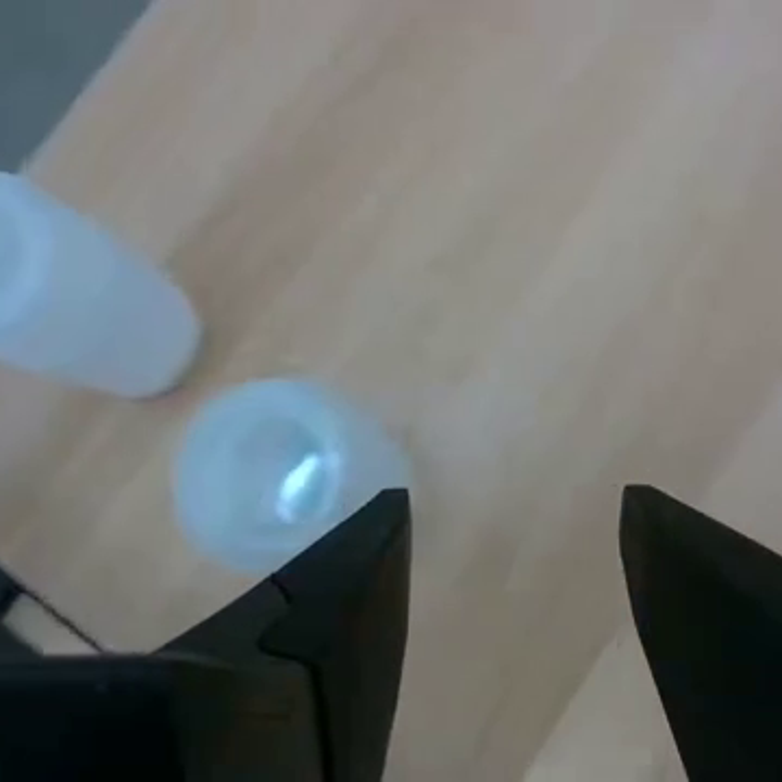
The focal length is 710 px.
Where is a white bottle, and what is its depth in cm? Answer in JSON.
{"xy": [16, 283], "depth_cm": 11.9}
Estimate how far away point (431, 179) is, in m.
0.18
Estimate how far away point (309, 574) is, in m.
0.07
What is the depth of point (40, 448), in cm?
17.6
